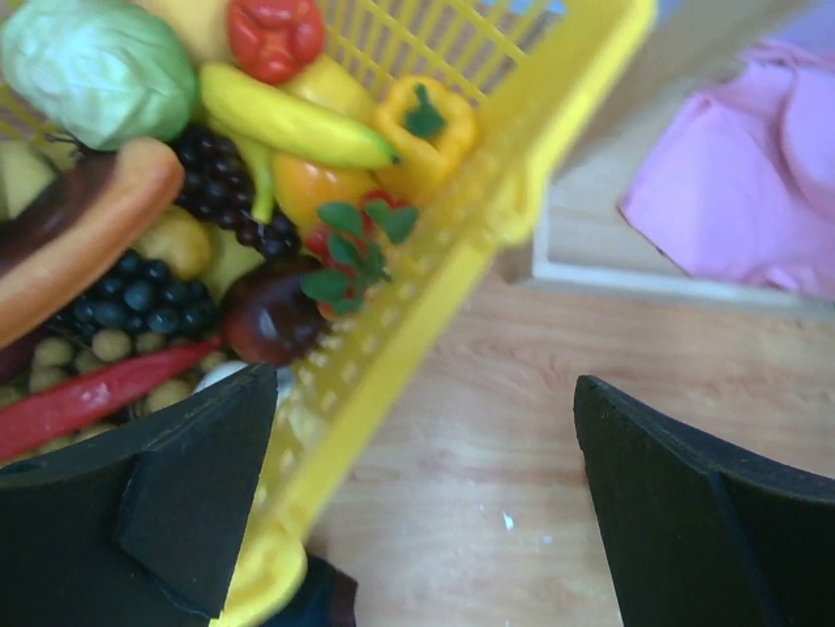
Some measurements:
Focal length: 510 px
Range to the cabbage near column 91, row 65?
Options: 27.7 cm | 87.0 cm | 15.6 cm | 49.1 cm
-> 27.7 cm
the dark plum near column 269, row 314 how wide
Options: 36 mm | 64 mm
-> 64 mm
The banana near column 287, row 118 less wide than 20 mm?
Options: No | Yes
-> No
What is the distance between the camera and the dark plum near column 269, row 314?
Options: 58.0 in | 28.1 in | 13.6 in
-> 13.6 in
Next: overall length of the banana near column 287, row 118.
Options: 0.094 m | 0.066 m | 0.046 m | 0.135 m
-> 0.135 m
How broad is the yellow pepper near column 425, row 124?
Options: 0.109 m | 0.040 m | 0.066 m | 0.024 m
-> 0.066 m
